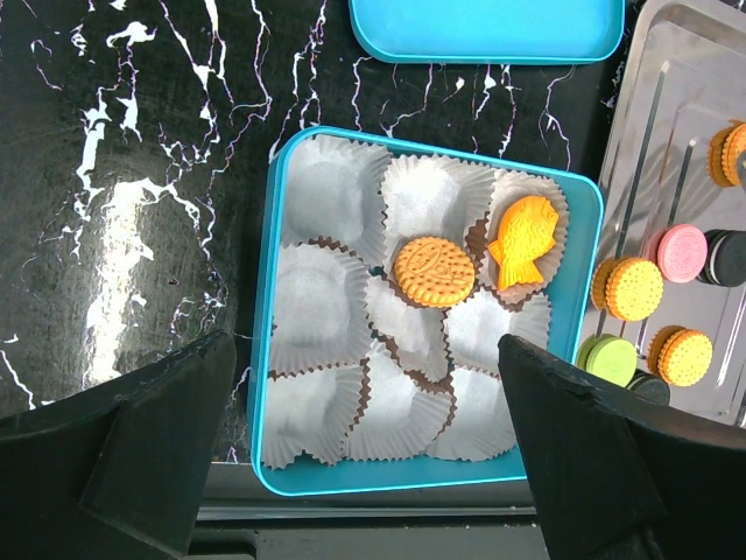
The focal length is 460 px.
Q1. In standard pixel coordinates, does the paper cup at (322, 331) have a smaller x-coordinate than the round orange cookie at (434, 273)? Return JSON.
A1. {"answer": "yes"}

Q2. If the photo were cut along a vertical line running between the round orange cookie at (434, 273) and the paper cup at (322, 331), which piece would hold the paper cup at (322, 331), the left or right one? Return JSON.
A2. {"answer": "left"}

